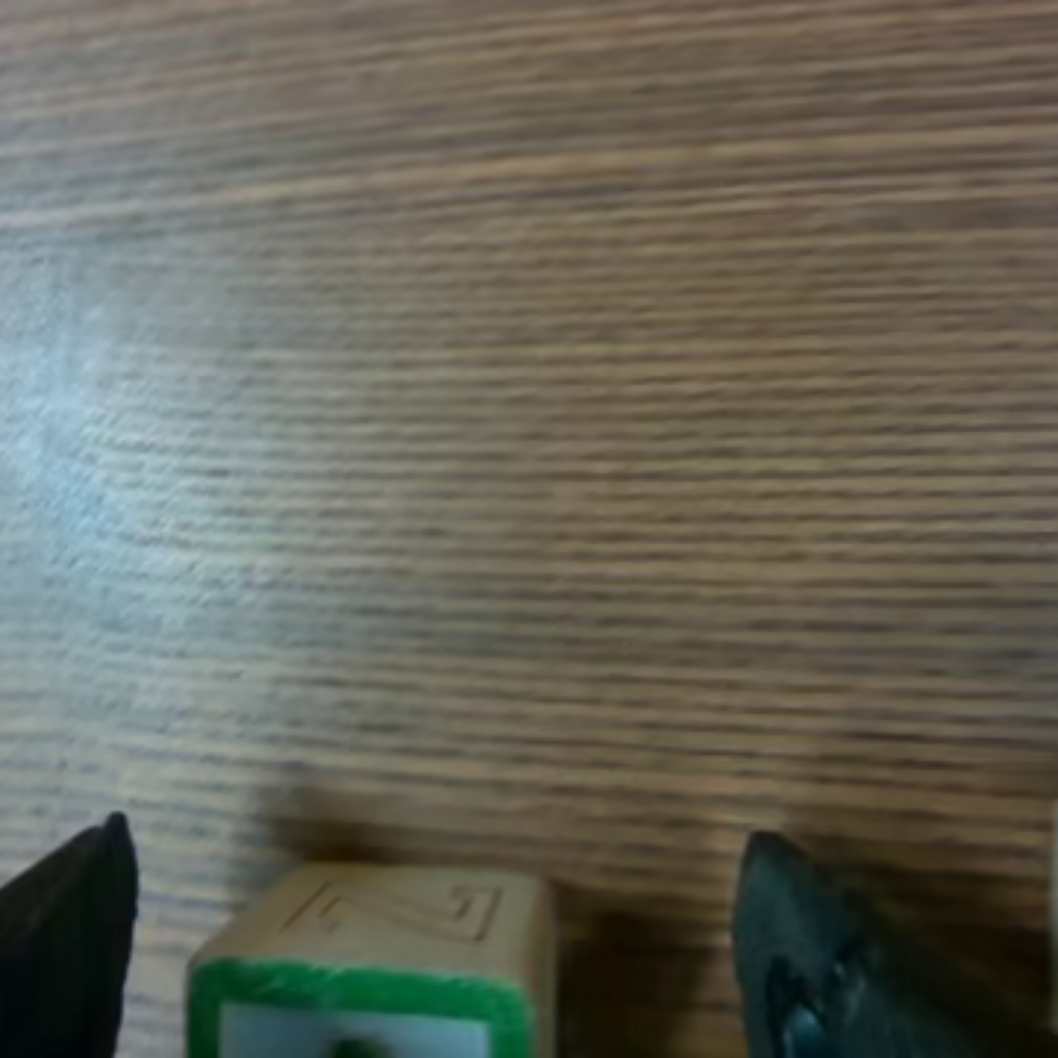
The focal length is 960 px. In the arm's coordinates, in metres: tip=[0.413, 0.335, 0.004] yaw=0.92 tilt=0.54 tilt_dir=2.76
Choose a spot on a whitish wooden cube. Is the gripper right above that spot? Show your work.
Whitish wooden cube: pixel (389, 959)
Going straight down, the gripper lands at: (433, 876)
Gap right in the image ≈ -0.002 m
Gap up in the image ≈ -0.004 m
Image right, in the arm's axes = (cos(yaw), sin(yaw)) = (cos(0.92), sin(0.92)) = (0.606, 0.796)
Image up, in the arm's axes = (-sin(yaw), cos(yaw)) = (-0.796, 0.606)
Move = gap right × image right + gap up × image up = -0.002 × (0.606, 0.796) + (-0.004) × (-0.796, 0.606) = (0.002, -0.004) m
Target = tip + move = (0.413, 0.335) + (0.002, -0.004) = (0.415, 0.331) m
Distance to move = √(0.002² + (-0.004)²) = 0.004 m
Lined up (within 0.02 m)? 0.004 < 0.02, so yes
